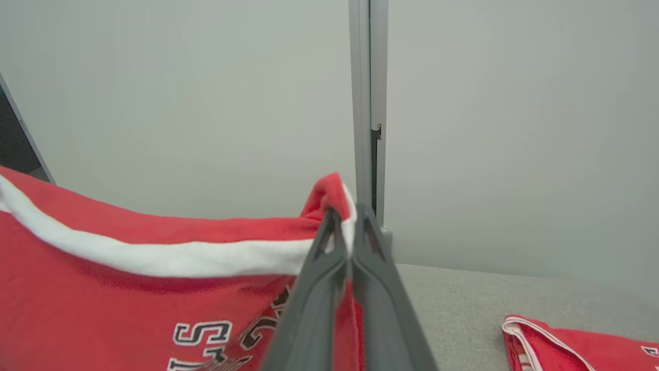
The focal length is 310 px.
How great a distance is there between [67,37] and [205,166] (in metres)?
0.425

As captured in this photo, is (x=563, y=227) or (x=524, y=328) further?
(x=563, y=227)

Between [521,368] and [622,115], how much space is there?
1.583 feet

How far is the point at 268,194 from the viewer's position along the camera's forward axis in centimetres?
78.7

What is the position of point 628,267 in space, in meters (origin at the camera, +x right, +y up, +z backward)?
(0.642, -0.176, -0.598)

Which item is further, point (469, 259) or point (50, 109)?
point (50, 109)

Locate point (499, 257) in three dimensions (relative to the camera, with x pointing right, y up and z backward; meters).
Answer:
(0.392, -0.166, -0.682)

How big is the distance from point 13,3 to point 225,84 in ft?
1.883

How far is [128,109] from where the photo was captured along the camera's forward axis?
79.5 centimetres

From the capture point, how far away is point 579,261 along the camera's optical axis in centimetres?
62.5

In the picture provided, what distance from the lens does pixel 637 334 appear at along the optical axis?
0.315 m

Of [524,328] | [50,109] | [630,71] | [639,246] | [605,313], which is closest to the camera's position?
[524,328]

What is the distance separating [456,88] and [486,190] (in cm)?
21.9

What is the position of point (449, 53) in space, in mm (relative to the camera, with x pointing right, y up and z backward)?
(210, 232, -532)

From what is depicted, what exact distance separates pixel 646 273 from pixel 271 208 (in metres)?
0.866

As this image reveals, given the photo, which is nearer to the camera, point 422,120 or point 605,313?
point 605,313

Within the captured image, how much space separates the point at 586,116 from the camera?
50.7cm

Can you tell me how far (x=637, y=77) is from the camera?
1.504 feet

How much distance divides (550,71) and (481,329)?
439 millimetres

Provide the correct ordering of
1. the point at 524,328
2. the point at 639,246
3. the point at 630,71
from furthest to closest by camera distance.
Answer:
the point at 639,246, the point at 630,71, the point at 524,328

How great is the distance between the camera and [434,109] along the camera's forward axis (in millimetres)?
582

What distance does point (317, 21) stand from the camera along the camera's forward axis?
0.575 metres

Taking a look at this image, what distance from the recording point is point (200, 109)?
734 mm
